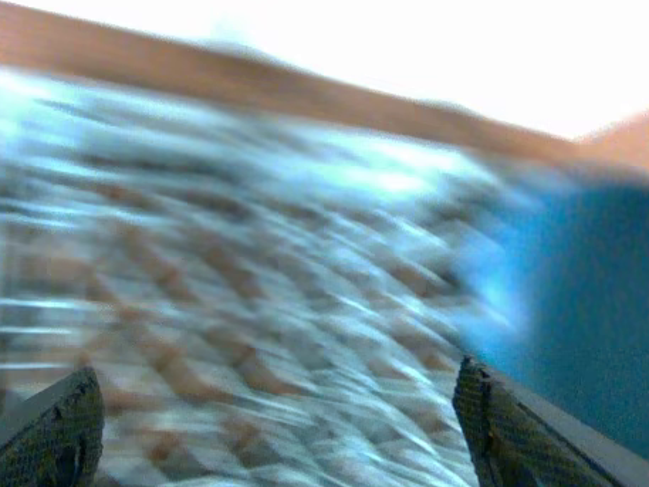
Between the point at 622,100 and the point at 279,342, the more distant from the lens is the point at 622,100.
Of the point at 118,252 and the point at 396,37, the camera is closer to the point at 118,252.
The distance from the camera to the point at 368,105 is 0.431m.
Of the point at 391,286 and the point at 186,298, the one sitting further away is the point at 391,286.
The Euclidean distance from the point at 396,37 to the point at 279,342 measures 0.247m.
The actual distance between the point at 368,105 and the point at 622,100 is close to 0.251m.
